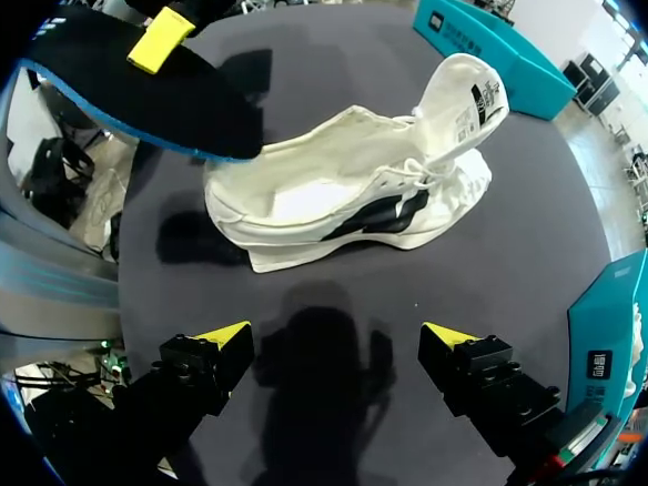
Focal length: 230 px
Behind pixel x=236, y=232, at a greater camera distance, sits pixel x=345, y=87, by 15 cm.
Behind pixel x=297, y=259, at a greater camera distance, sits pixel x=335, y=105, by 7 cm.
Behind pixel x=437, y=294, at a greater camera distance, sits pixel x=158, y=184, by 4 cm.
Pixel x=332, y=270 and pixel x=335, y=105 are 23 cm apart.
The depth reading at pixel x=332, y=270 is 23 cm.
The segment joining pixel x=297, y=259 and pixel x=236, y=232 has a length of 8 cm.
